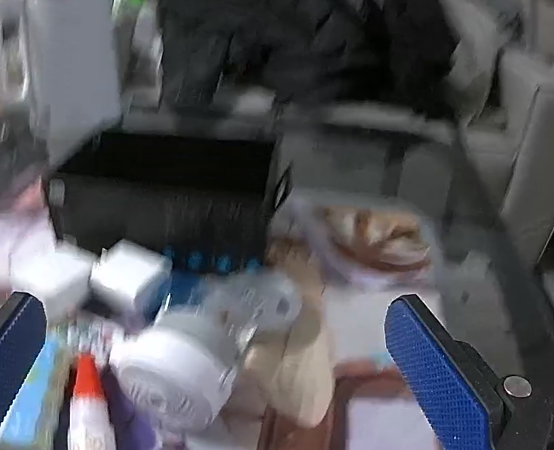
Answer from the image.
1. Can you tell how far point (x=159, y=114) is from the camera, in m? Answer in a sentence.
From the lens, point (x=159, y=114) is about 0.627 metres away.
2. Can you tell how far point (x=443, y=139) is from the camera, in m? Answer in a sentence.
From the lens, point (x=443, y=139) is about 0.612 metres away.
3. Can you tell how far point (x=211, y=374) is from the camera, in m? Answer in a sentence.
From the lens, point (x=211, y=374) is about 0.188 metres away.
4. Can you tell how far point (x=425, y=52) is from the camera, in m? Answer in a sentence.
From the lens, point (x=425, y=52) is about 0.794 metres away.
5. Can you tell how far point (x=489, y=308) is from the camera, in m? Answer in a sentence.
From the lens, point (x=489, y=308) is about 0.305 metres away.
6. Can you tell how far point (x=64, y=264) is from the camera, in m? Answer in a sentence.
From the lens, point (x=64, y=264) is about 0.267 metres away.
